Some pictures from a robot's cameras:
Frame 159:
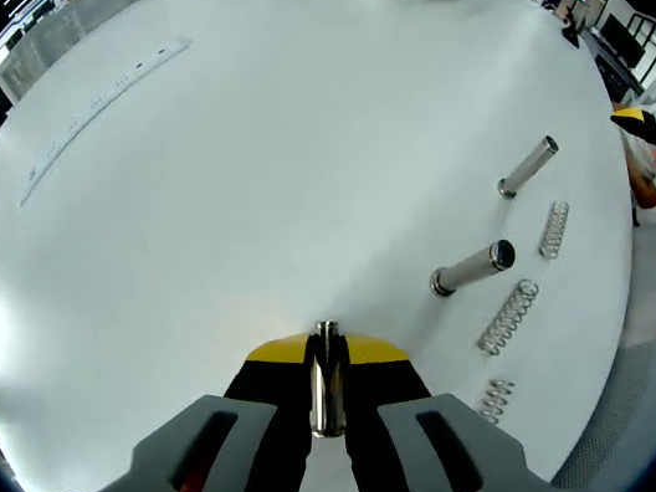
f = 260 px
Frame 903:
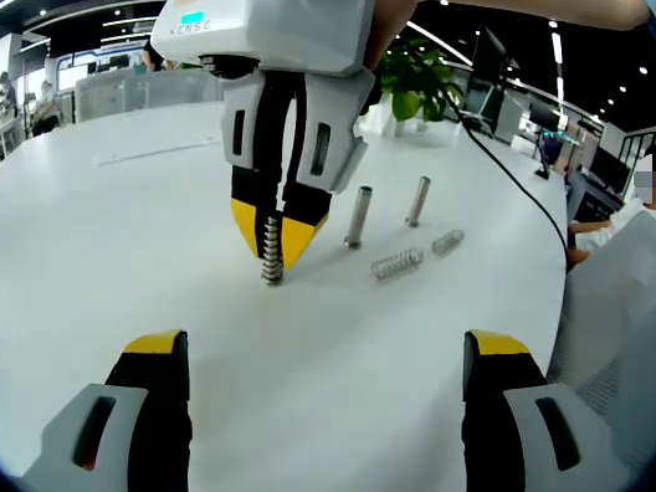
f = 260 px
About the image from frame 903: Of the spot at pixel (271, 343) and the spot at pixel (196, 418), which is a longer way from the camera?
The spot at pixel (271, 343)
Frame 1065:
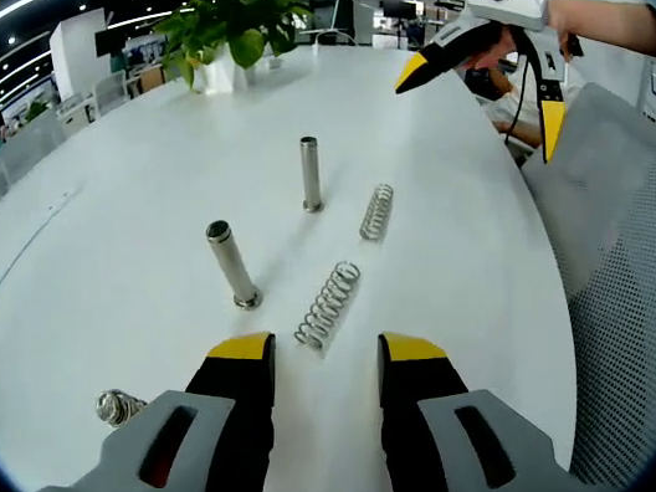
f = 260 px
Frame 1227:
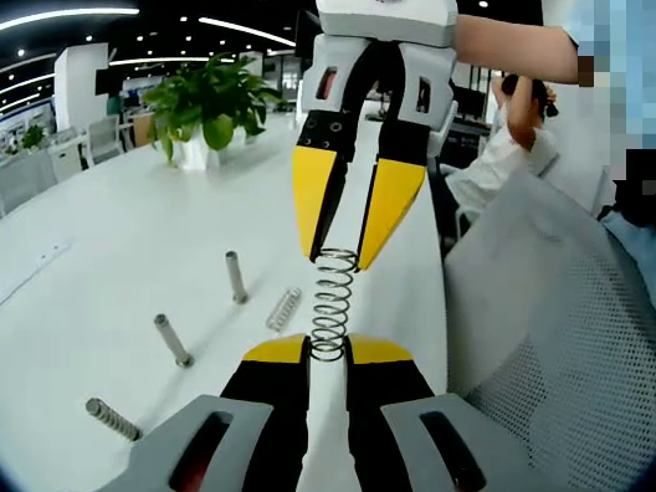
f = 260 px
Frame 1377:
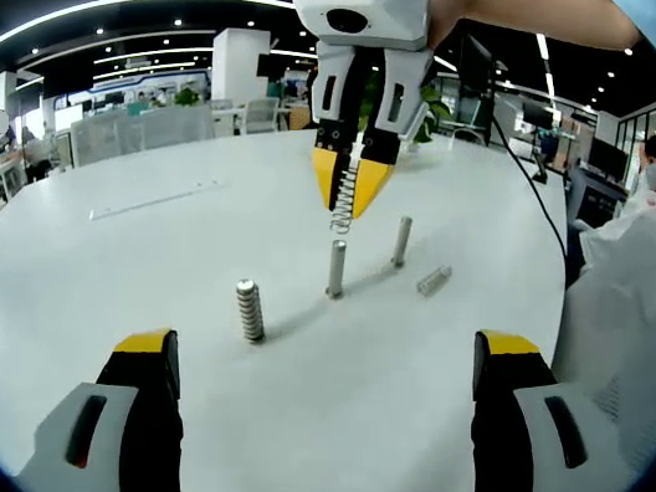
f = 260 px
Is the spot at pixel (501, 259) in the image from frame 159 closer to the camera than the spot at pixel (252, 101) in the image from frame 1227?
Yep
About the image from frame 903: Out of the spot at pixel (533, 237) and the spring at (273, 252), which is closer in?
The spring at (273, 252)
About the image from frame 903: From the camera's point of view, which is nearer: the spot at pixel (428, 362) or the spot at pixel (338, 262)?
The spot at pixel (428, 362)
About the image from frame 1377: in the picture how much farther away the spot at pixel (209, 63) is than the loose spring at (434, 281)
438.9 cm
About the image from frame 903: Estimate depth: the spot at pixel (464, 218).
33.4 cm
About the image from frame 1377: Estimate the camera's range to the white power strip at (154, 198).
41.2 cm
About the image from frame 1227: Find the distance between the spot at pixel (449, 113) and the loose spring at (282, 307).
21.4 cm
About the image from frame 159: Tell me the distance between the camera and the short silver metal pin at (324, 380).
11.0 cm
